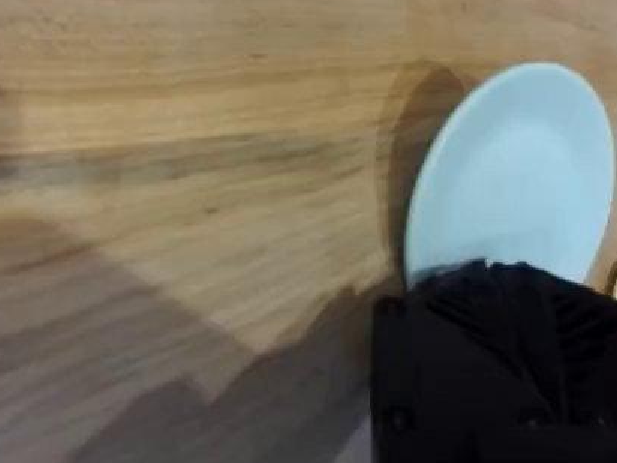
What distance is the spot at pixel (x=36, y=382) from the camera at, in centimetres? That's 10.3 cm.
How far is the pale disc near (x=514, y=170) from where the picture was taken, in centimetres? The pale disc near (x=514, y=170) sits about 19.5 cm away.
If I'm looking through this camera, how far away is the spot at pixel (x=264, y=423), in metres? It's 0.142 m away.
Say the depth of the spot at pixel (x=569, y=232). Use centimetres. Looks like 20.8 cm.
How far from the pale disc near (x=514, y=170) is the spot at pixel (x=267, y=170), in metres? Around 0.101 m, point to point.
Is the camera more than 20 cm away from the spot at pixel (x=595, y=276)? yes
